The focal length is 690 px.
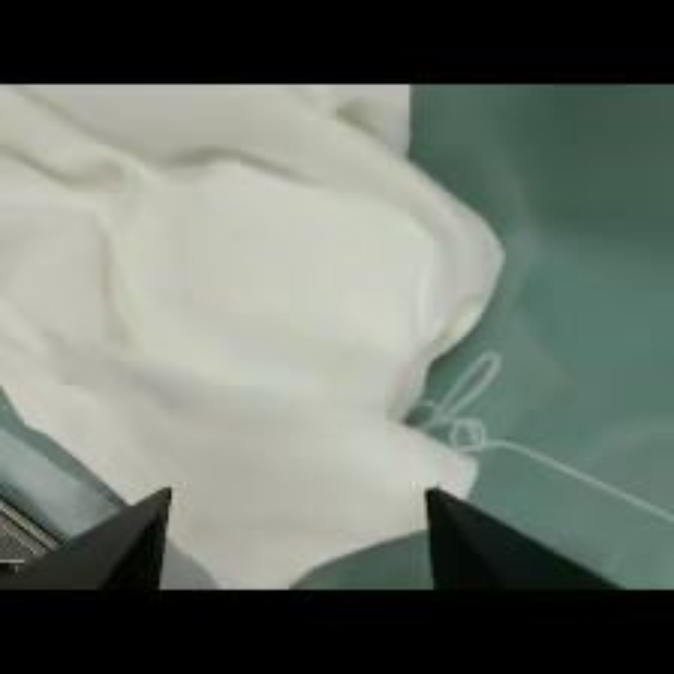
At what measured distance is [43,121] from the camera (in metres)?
0.295

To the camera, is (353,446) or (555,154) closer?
(555,154)

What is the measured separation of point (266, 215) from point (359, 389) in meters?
0.071

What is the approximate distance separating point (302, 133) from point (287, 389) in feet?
0.305

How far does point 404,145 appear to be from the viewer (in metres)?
0.213

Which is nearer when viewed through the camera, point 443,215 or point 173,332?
point 443,215

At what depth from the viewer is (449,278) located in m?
0.217

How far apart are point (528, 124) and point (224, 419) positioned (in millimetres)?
161

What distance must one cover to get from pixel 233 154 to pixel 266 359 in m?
0.077

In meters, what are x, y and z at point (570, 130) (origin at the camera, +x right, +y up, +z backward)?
(0.074, 0.065, -0.185)

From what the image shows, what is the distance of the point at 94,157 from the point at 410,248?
146 millimetres

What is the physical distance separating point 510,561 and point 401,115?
136 millimetres

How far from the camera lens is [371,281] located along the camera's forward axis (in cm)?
23.3

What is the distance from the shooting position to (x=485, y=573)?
15.3 centimetres

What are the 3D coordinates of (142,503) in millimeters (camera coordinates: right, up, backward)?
(-39, -33, -178)

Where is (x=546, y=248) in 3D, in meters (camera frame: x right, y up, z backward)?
(0.072, 0.036, -0.197)

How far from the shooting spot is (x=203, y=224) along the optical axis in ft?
0.874

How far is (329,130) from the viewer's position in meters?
0.226

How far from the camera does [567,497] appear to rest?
0.216m

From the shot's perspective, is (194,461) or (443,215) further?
(194,461)

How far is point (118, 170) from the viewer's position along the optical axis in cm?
28.3
